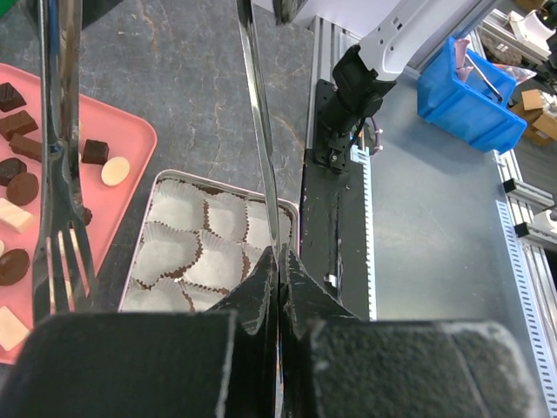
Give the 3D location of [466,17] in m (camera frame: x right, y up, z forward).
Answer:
(0.394, 0.415, 0.726)

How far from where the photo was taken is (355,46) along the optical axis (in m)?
0.497

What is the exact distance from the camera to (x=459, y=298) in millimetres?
579

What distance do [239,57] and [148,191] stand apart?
0.317 m

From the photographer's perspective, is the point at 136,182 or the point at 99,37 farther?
the point at 99,37

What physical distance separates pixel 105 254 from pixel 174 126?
0.680 ft

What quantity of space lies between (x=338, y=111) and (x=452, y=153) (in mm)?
347

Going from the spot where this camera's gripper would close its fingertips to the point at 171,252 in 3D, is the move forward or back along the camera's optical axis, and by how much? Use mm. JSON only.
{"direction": "forward", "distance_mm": 231}

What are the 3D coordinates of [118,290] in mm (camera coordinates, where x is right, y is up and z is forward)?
(-179, -87, 370)

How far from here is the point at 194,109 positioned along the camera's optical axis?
514 millimetres

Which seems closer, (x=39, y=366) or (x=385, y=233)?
(x=39, y=366)

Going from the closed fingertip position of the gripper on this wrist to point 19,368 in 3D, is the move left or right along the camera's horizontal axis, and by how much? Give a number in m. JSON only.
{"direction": "left", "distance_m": 0.022}

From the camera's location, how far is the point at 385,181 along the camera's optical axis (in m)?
0.624

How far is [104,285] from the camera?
366mm

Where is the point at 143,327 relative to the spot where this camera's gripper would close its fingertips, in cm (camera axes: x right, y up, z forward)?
(-1.2, 0.7, -11.6)

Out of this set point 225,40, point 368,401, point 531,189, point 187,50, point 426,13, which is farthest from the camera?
point 531,189

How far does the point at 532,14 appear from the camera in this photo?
1227 millimetres

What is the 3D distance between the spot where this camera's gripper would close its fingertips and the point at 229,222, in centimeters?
28.5

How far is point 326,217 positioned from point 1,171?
0.407 meters

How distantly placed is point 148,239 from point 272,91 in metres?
0.355

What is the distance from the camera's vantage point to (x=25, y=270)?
332mm

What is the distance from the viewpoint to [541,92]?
2.537 meters

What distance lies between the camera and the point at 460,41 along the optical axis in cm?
71.8

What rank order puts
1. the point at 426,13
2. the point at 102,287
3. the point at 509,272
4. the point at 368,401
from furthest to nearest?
1. the point at 509,272
2. the point at 426,13
3. the point at 102,287
4. the point at 368,401

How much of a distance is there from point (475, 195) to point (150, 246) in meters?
0.665

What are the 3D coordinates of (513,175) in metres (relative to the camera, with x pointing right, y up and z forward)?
(0.568, 0.086, 0.834)

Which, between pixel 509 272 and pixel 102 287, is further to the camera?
pixel 509 272
